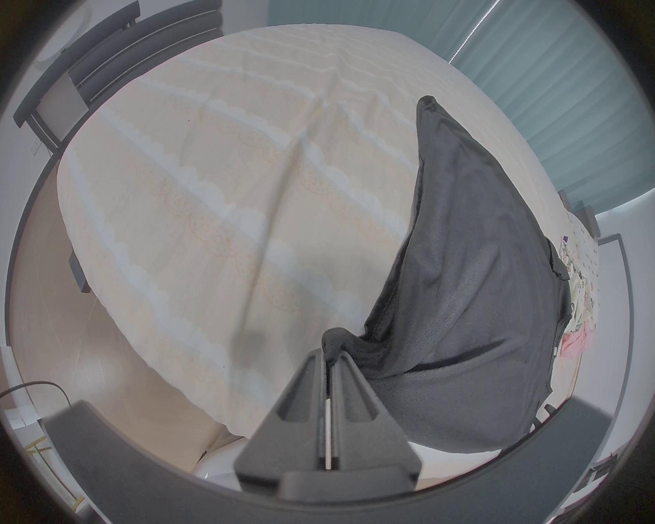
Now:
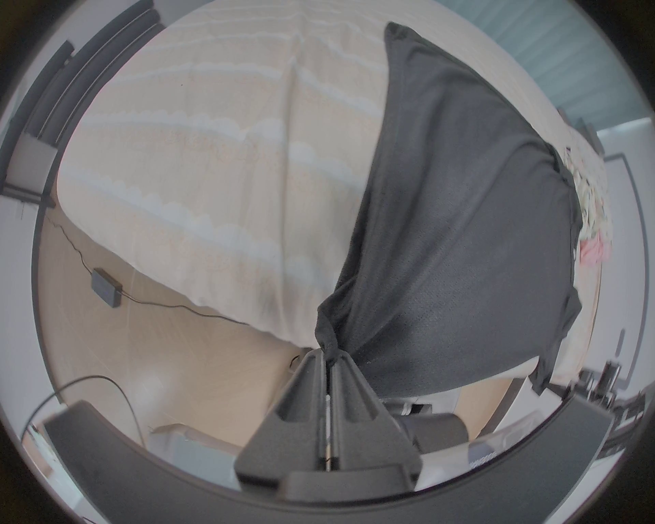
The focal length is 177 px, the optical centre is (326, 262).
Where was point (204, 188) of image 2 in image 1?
[170, 264]
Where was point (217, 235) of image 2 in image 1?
[173, 321]
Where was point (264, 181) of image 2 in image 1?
[231, 280]
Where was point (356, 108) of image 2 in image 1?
[357, 206]
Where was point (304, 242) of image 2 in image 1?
[259, 358]
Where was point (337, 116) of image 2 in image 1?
[333, 213]
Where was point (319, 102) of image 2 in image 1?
[317, 192]
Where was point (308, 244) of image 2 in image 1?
[263, 361]
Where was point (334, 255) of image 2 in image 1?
[288, 378]
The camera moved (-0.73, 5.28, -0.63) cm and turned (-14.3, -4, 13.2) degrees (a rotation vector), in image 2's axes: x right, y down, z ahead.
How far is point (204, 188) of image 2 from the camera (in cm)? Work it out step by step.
In image 1: (170, 264)
Lens distortion: too large to triangulate
Depth ≈ 10.6 cm
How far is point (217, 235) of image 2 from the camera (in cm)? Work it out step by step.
In image 1: (173, 321)
Lens distortion: too large to triangulate
Depth ≈ 10.9 cm
